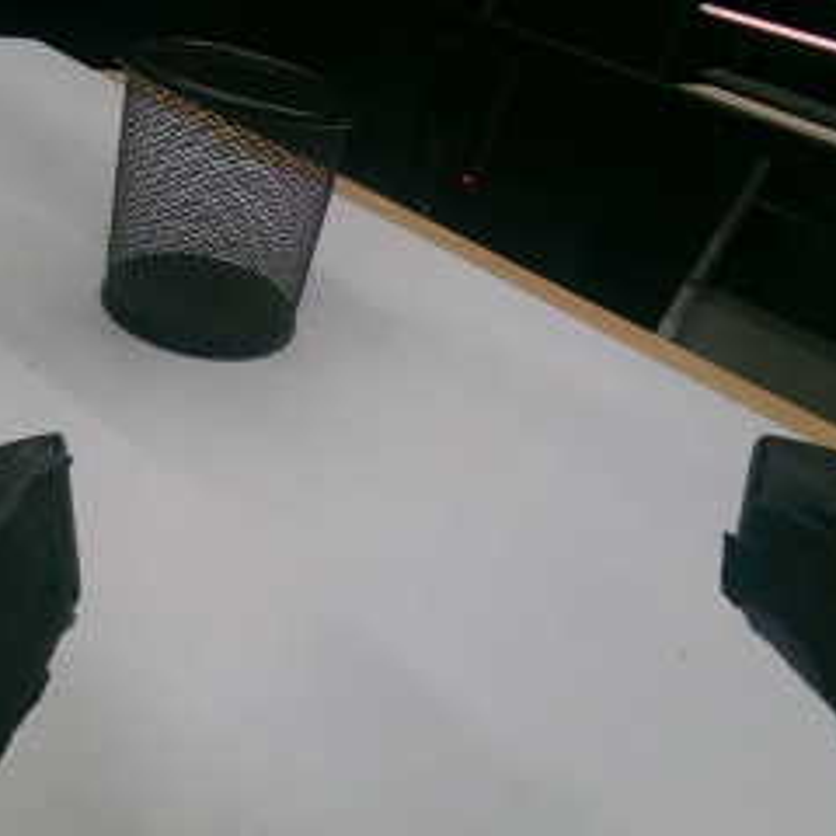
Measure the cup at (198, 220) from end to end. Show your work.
True size: about 12.4 cm
Endpoints: (164, 345), (246, 53)
Size in the image = sqrt((246 - 164)^2 + (345 - 53)^2) = 303 px
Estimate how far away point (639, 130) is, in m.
1.60
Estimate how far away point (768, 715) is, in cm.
21.7
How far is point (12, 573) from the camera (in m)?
0.07
